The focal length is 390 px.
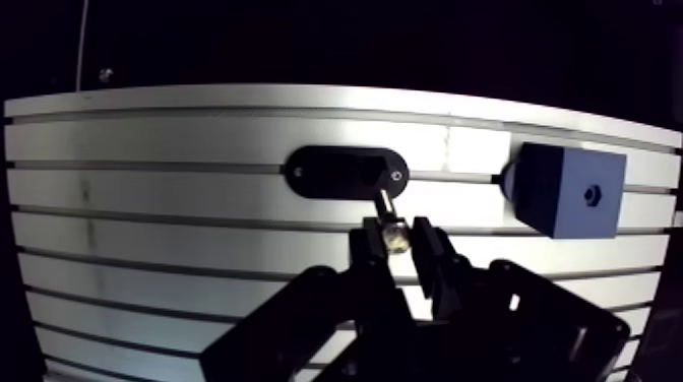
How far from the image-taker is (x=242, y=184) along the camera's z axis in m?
0.336

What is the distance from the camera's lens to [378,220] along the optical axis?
6.90 inches

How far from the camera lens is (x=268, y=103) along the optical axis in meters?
0.323

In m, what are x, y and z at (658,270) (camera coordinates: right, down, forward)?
(0.428, 0.098, 0.361)

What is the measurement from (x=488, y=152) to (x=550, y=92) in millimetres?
93

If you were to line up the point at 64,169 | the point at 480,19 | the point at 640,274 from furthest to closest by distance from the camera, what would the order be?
1. the point at 640,274
2. the point at 64,169
3. the point at 480,19

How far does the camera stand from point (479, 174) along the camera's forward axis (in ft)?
1.115

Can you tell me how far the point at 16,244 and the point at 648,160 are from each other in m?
0.740

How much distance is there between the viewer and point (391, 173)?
0.323 meters

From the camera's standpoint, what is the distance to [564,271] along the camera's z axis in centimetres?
35.5

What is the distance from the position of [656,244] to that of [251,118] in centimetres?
48.7

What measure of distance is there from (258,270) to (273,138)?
0.121 m

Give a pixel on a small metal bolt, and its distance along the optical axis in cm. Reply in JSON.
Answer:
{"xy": [389, 215], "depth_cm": 18.5}

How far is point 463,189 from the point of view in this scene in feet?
1.109

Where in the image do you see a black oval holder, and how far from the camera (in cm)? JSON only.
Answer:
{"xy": [340, 171], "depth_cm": 31.8}

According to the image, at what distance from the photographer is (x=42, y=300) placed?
0.362m

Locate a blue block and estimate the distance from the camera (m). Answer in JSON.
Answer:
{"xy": [564, 190], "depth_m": 0.267}

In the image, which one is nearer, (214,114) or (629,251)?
(214,114)

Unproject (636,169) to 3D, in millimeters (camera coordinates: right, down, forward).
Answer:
(346, -29, 333)

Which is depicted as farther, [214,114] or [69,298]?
[69,298]
